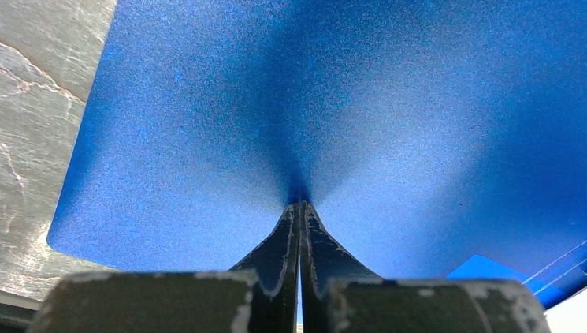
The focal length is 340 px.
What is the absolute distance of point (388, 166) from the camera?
139 millimetres

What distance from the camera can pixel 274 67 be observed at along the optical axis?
114 mm

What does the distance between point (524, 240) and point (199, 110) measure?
17.0cm

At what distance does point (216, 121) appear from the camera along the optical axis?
0.406 ft

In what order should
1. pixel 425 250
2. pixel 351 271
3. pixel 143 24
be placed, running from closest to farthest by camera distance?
pixel 351 271, pixel 143 24, pixel 425 250

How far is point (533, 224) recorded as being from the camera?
0.540 feet

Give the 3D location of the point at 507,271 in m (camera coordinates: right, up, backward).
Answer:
(0.120, -0.059, -0.185)

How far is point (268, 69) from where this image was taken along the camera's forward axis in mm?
114

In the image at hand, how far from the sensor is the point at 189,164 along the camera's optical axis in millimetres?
134

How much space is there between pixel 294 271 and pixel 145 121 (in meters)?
0.080

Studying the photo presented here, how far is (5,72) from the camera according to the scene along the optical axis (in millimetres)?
111

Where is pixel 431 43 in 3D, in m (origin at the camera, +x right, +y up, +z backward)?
(0.046, 0.041, -0.112)

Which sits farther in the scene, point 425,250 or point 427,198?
point 425,250

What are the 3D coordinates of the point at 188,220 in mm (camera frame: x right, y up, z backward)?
(-46, -24, -150)

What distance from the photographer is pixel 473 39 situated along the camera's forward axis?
0.111 metres

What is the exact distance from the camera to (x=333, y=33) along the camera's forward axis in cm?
10.8

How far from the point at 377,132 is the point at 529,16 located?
0.061 metres

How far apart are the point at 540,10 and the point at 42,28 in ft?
0.510

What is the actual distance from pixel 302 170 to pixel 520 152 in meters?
0.092

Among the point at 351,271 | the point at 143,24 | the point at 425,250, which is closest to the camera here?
the point at 351,271

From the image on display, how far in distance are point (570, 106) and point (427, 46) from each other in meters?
0.067

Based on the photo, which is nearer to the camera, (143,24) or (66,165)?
(143,24)
